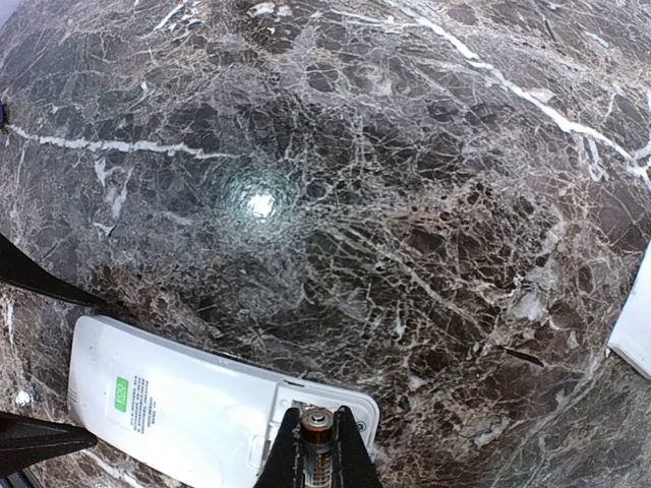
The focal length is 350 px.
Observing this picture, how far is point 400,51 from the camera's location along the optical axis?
0.145 meters

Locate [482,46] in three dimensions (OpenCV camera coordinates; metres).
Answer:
(0.081, -0.097, 0.137)

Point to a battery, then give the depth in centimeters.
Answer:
(316, 425), 8.2 centimeters

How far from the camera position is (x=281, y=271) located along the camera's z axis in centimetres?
13.5

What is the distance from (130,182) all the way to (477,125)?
0.168 meters

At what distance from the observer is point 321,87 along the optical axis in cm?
14.9

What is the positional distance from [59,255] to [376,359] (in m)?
0.180

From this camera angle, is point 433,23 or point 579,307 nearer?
point 579,307

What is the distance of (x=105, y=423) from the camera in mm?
120

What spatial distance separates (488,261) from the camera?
4.72 inches

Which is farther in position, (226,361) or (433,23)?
(433,23)

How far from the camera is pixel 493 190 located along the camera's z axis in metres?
0.124

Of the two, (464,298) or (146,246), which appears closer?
(464,298)

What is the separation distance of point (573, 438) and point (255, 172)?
0.175 meters

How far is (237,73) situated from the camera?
6.32 inches

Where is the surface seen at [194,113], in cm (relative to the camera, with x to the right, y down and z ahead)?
(-6.1, -6.7, 16.1)

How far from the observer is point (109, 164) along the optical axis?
0.550ft

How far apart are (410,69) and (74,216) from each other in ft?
0.636
